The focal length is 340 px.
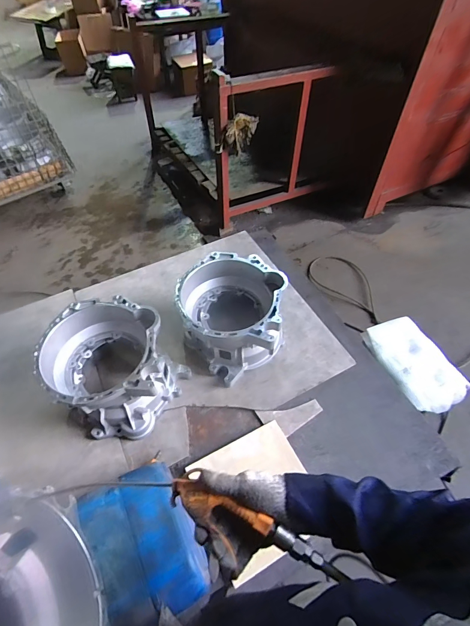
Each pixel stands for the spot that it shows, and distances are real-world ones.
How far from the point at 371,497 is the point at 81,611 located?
0.570 m

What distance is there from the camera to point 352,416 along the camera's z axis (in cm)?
96.5

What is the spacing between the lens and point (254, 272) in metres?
1.075

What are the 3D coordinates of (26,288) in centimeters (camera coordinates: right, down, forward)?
(-113.8, -13.6, 183.1)

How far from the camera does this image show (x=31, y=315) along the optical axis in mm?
1305

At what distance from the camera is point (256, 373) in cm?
109.2

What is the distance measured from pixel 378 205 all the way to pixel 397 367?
1.280 metres

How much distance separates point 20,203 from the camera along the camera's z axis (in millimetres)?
2307

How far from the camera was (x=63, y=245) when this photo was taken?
207.1cm

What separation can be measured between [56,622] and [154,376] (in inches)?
21.25

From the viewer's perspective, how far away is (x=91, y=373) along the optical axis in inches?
42.47

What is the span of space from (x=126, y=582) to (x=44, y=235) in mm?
2070

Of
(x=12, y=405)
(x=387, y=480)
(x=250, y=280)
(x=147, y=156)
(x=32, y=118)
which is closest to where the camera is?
(x=387, y=480)

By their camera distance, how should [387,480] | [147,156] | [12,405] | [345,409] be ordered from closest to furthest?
[387,480] < [345,409] < [12,405] < [147,156]

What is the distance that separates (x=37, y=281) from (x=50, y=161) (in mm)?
859

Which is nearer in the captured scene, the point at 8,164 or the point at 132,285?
the point at 132,285

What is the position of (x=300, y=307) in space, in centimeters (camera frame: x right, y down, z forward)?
(23.8, -2.1, 122.0)

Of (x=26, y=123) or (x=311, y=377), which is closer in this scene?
(x=311, y=377)

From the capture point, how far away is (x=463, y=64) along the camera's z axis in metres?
1.807

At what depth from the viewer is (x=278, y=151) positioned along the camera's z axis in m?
1.936

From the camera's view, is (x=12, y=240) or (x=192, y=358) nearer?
(x=192, y=358)

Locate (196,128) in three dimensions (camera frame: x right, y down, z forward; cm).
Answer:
(-29.4, -143.0, 259.8)

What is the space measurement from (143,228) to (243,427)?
61.99 inches
